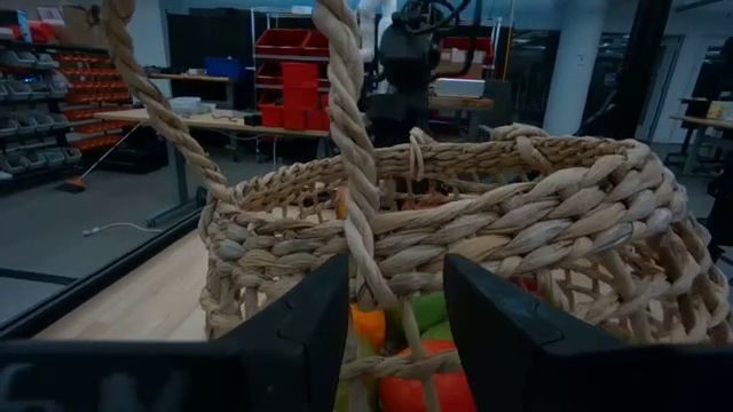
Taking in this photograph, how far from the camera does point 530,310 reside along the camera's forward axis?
70 millimetres

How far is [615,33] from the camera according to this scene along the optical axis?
4.09m

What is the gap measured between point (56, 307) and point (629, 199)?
0.51 metres

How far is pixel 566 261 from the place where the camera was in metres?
0.13

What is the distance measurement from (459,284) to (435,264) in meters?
0.04

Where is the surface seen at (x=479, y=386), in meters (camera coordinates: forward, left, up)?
(0.083, -0.025, -0.040)

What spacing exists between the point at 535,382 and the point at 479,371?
23 millimetres

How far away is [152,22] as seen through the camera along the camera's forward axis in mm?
4289

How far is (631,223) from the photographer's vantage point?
143 mm

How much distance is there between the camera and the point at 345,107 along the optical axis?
119 mm

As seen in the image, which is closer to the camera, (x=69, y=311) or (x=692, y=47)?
(x=69, y=311)

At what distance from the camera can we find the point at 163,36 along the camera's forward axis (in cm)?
436.3

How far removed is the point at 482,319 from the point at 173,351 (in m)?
0.06

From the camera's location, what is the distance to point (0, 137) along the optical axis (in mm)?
2916

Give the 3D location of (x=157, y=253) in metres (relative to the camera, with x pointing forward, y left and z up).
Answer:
(0.528, 0.304, -0.062)

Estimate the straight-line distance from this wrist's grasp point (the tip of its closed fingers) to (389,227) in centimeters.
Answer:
2.6

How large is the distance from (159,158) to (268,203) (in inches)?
159.40

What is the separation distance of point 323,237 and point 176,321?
13.14 inches

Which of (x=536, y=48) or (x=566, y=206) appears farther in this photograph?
(x=536, y=48)

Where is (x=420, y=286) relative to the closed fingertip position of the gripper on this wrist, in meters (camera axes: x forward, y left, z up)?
(0.017, -0.007, -0.007)

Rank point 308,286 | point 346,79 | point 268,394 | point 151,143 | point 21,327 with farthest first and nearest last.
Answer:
point 151,143, point 21,327, point 346,79, point 308,286, point 268,394

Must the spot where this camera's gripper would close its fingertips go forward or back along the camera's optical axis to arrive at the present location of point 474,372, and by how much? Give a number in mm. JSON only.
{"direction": "back", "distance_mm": 25}

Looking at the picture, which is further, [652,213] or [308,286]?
[652,213]

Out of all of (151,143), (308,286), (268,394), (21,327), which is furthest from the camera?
(151,143)

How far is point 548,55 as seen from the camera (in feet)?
14.30

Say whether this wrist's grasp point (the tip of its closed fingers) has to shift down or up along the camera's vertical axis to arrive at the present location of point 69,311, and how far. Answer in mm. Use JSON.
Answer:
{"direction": "down", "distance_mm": 91}

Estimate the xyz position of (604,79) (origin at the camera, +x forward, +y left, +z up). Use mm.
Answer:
(4170, -2663, 1483)
